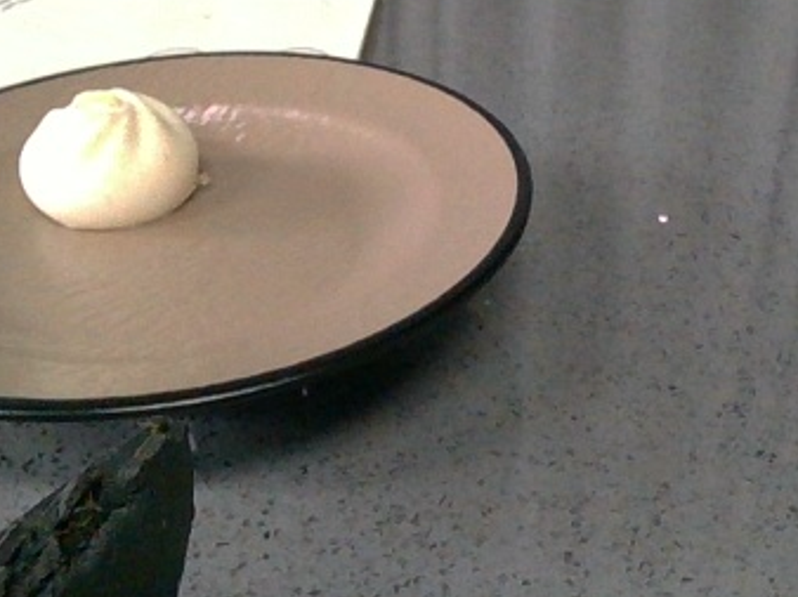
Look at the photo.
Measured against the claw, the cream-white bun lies left.
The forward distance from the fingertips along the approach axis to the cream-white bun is 19.9cm.
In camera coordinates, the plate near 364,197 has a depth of 33.4cm.
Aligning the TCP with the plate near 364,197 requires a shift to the left.
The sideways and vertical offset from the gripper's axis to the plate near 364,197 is 4.9cm left and 8.5cm down.
